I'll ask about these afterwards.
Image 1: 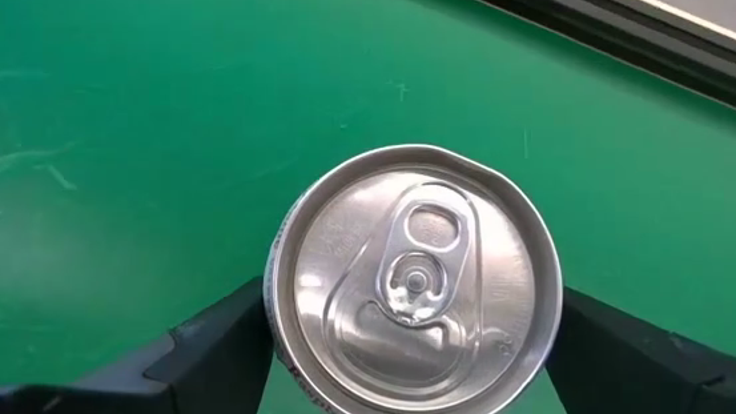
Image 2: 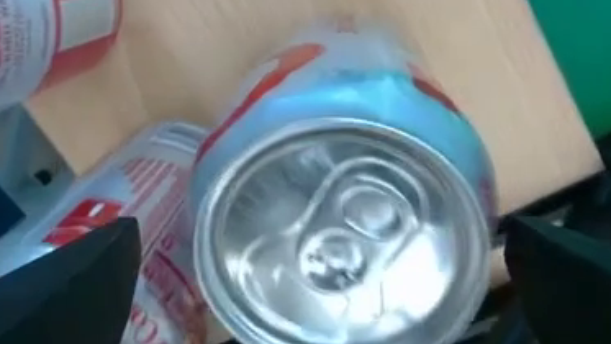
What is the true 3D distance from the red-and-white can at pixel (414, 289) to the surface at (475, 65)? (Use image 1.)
164 mm
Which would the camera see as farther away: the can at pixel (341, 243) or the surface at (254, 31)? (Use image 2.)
I'd go with the surface at (254, 31).
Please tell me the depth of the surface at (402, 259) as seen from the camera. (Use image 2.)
Looks like 101 mm.
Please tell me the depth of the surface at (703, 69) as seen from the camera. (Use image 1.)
That's 214 mm.
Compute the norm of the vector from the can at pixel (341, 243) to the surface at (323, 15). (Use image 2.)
That's roughly 127 mm.
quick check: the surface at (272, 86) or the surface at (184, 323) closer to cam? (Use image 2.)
the surface at (272, 86)
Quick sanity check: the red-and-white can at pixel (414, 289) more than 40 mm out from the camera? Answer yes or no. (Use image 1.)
yes
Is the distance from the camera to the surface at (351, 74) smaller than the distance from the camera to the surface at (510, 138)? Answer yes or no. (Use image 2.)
yes
